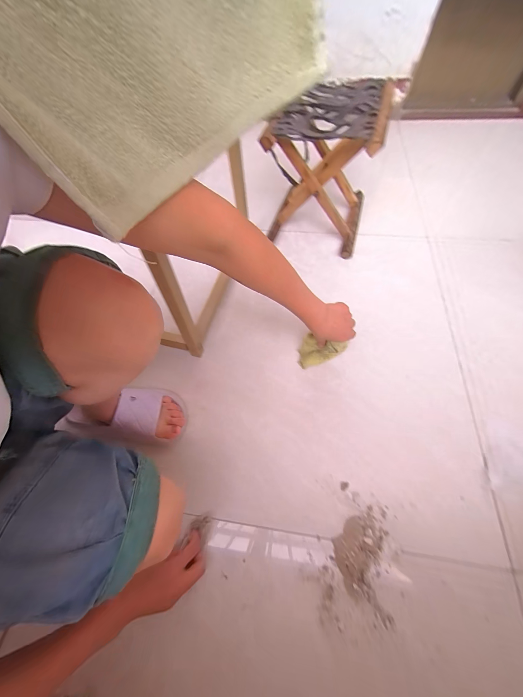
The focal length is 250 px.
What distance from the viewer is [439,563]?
407 mm

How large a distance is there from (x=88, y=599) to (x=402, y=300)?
787 mm

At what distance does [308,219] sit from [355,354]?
0.52 meters

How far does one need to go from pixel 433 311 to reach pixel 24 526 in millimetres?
830

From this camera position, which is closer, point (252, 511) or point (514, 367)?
point (252, 511)

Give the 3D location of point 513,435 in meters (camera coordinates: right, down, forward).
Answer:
(0.491, 0.170, 0.480)

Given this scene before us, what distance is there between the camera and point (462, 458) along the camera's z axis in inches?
18.62

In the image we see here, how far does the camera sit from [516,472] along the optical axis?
0.45 metres

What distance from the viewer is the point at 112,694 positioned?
35.6 centimetres

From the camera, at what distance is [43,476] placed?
0.27 metres

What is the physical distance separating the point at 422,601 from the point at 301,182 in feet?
3.31

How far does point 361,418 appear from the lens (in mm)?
523

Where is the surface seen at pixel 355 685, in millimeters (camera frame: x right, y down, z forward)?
(133, 480, 350)

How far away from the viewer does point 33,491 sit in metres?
0.26

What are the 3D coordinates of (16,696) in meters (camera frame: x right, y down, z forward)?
(-0.227, 0.322, 0.228)

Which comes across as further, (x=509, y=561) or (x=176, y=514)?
(x=509, y=561)

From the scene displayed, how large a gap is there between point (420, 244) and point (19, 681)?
1.07m

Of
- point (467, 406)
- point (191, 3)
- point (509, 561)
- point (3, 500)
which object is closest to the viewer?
point (191, 3)

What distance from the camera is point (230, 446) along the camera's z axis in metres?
0.51

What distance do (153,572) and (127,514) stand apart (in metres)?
0.20

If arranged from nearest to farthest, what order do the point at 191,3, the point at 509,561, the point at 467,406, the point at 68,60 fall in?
1. the point at 68,60
2. the point at 191,3
3. the point at 509,561
4. the point at 467,406

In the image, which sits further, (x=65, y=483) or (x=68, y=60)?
(x=65, y=483)

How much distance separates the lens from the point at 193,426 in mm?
528
